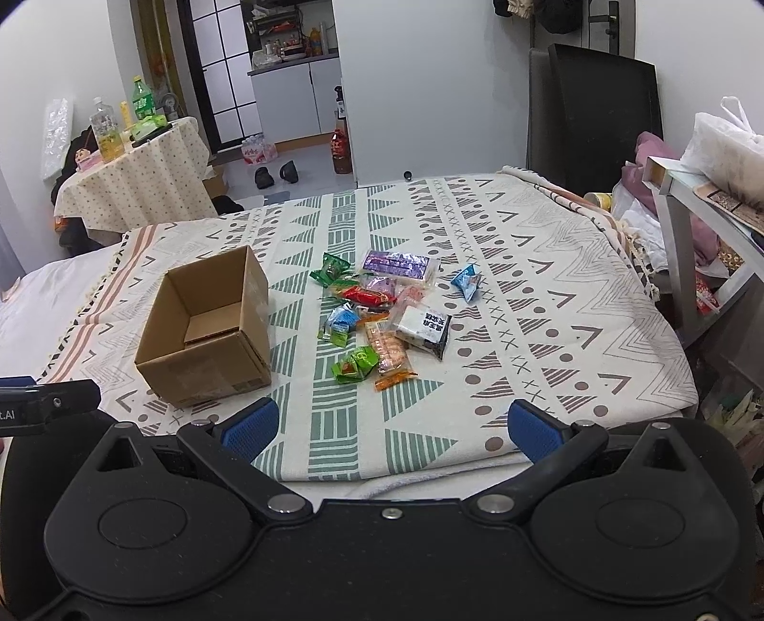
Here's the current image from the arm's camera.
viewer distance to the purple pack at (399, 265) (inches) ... 21.7
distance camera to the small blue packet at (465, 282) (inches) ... 20.0
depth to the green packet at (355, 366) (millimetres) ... 410
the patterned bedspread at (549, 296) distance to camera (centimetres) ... 48.5
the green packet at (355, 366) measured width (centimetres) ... 3.6
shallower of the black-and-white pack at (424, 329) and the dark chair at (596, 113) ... black-and-white pack
